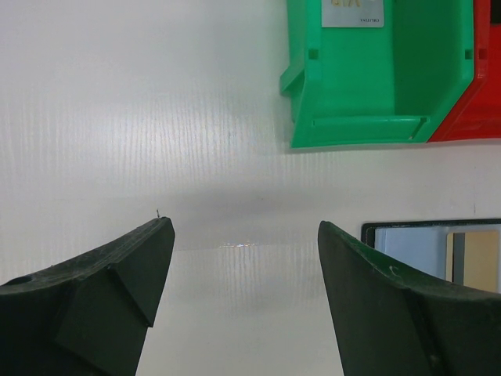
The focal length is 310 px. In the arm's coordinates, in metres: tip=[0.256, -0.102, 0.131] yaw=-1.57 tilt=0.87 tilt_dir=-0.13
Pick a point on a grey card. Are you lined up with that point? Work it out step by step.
Grey card: at (340, 13)
Where the gripper would land if lowered straight down: (226, 203)
Error right in the picture ≈ 0.097 m
Error up in the picture ≈ 0.167 m
Picture right, in the arm's axes = (cos(yaw), sin(yaw)) = (cos(-1.57), sin(-1.57)) = (0.001, -1.000)
Picture up, in the arm's axes = (-sin(yaw), cos(yaw)) = (1.000, 0.001)
Move = error right · picture right + error up · picture up = 0.097 · (0.001, -1.000) + 0.167 · (1.000, 0.001) = (0.167, -0.097) m
Goal = tip + move = (0.256, -0.102) + (0.167, -0.097) = (0.423, -0.199) m
Distance to move = √(0.167² + (-0.097)²) = 0.193 m
Lined up (within 0.02 m)? 0.193 ≥ 0.02, so no
